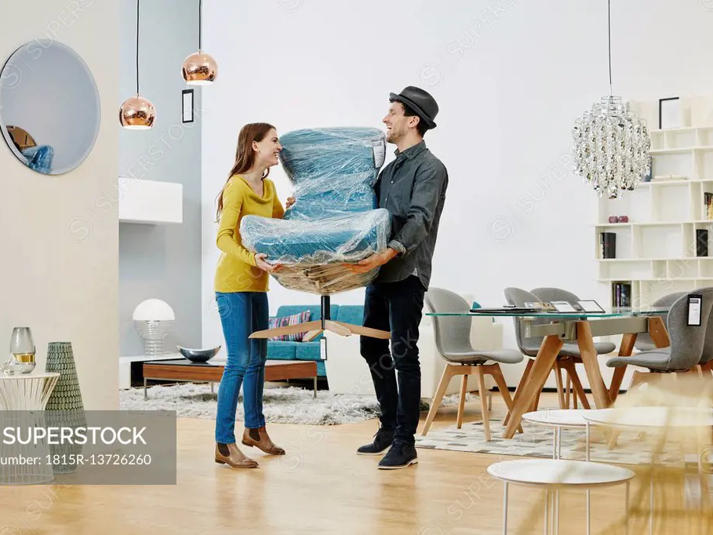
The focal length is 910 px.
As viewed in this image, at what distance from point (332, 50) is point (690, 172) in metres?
3.99

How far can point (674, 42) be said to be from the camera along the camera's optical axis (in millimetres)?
7900

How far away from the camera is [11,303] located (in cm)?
411

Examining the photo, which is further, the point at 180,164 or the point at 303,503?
the point at 180,164

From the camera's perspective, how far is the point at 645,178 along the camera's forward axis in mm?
7906

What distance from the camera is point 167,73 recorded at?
1027 centimetres

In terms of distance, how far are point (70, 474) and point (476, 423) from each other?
266 centimetres

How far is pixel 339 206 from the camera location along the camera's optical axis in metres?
3.89

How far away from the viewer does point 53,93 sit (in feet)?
14.1

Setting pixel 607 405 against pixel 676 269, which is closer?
pixel 607 405

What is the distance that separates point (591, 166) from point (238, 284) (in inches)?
154

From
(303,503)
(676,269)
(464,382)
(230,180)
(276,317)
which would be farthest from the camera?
(276,317)

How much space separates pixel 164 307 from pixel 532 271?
12.7ft

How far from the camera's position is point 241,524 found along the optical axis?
300 cm

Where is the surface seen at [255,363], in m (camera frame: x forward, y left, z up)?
(4.20, 0.47, -0.44)

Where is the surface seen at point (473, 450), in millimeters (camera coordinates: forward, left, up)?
(4576, -588, -921)

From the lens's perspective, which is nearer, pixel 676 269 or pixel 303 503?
pixel 303 503

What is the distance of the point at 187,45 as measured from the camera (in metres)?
10.6

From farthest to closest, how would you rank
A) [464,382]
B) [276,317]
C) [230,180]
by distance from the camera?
1. [276,317]
2. [464,382]
3. [230,180]

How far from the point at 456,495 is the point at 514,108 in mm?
5782

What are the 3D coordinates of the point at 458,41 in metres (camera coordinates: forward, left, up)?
(8.92, -1.00, 2.21)

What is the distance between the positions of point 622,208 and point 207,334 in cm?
503

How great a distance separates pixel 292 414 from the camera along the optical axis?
619cm
